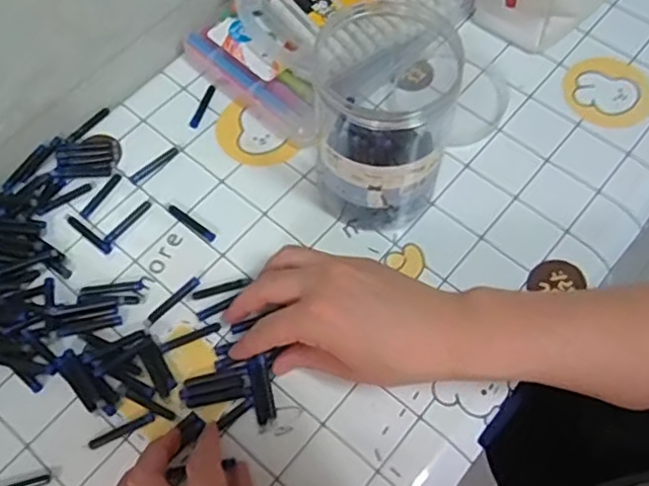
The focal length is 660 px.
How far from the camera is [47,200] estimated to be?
0.539m

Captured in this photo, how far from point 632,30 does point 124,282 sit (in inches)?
20.91

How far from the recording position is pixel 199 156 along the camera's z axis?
568 mm

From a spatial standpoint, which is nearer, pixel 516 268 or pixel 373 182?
pixel 373 182

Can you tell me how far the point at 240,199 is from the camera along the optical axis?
1.798ft

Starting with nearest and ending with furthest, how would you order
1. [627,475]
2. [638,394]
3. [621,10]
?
1. [638,394]
2. [627,475]
3. [621,10]

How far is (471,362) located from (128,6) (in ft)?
1.309

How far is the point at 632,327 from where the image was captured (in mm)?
404

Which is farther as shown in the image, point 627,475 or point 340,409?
point 627,475

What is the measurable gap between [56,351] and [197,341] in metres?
0.103

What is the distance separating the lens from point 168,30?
0.597 m

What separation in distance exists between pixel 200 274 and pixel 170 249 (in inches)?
1.34

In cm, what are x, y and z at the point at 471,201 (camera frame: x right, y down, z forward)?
(12.3, -3.4, 55.0)

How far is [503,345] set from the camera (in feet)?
1.314

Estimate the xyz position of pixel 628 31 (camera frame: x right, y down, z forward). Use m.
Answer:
(0.296, -0.206, 0.639)

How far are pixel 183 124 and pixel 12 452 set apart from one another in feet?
0.976

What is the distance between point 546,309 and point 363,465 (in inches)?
6.40

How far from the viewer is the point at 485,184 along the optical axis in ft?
1.834

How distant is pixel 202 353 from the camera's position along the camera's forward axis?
1.586 feet

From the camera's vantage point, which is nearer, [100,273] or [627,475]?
[100,273]

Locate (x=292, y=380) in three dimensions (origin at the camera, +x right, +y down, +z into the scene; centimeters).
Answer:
(-2.3, 10.0, 47.5)

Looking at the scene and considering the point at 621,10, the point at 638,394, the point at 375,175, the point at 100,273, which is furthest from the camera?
the point at 621,10

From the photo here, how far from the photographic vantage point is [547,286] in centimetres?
51.2
